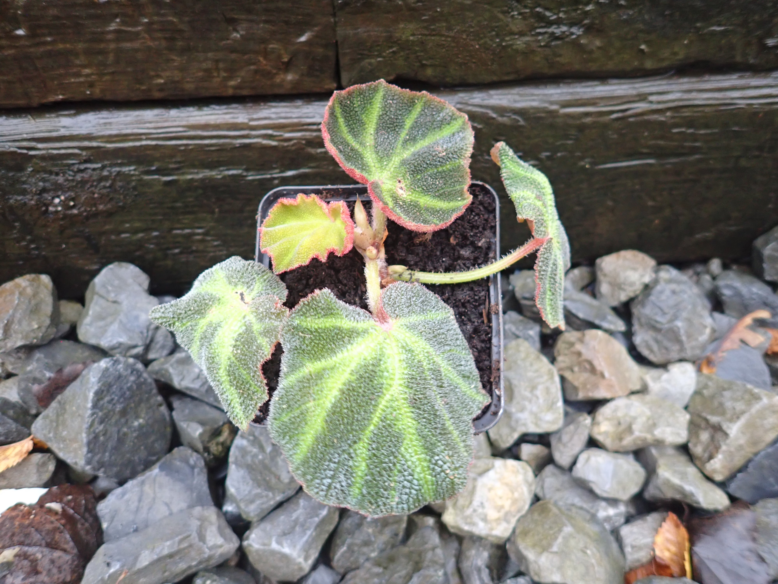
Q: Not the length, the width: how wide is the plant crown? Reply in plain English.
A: Looks like 0.137 m.
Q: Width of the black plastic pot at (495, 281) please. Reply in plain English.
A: Best guess: 0.095 m.
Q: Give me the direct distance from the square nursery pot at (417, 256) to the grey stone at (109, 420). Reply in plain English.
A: They're about 0.163 m apart.
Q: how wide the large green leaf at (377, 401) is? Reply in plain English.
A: 0.066 m, roughly.
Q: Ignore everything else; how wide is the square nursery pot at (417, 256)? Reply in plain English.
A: About 0.100 m across.
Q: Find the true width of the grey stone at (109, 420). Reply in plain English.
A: Maybe 0.055 m.
